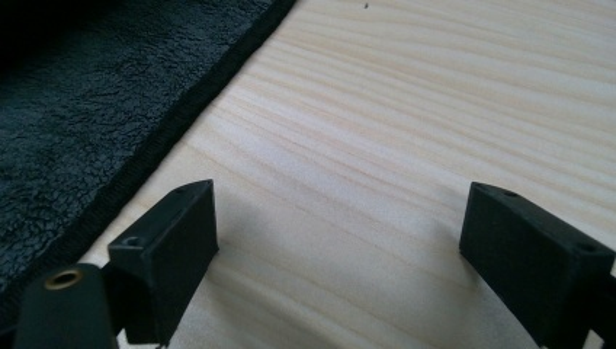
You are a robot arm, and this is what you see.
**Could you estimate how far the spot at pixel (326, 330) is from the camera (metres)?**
0.091 metres

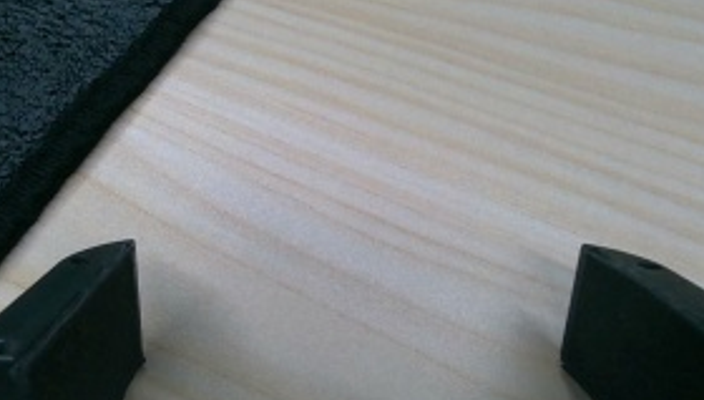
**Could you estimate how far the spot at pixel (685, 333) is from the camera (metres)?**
0.069 metres

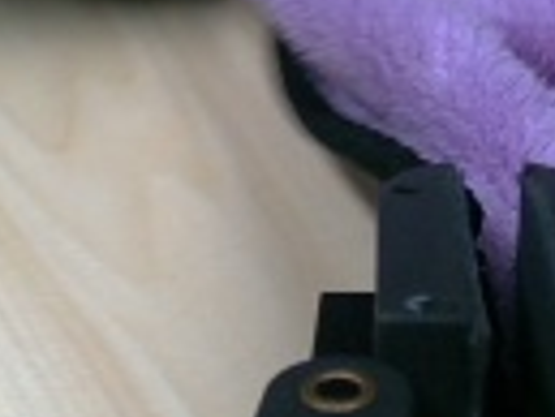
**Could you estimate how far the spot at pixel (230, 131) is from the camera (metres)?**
0.213 metres

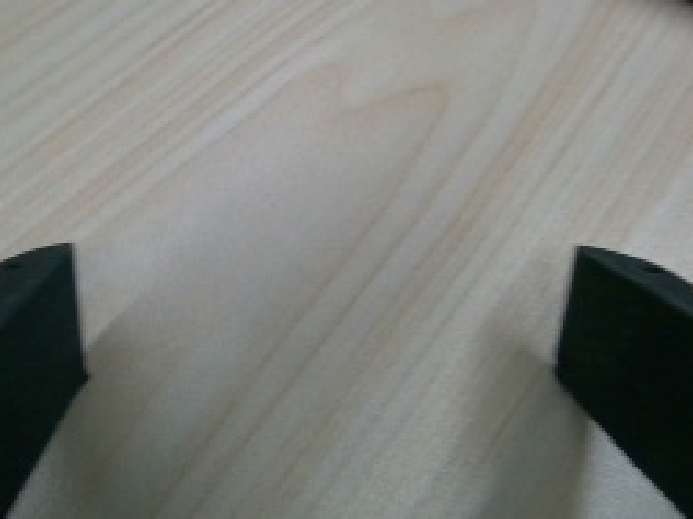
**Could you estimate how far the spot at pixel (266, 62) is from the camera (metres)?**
0.133 metres

